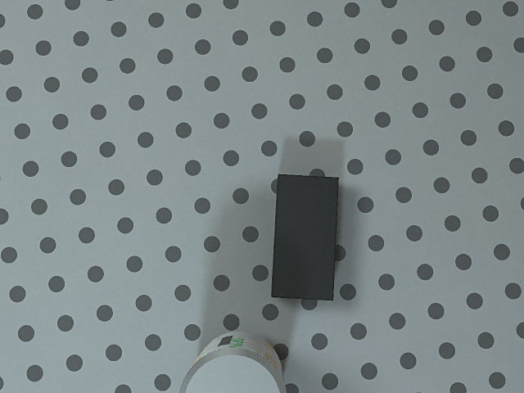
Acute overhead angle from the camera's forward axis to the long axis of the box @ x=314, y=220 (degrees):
3
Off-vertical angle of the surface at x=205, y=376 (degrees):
90
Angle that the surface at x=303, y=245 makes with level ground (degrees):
0
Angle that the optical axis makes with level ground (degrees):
84
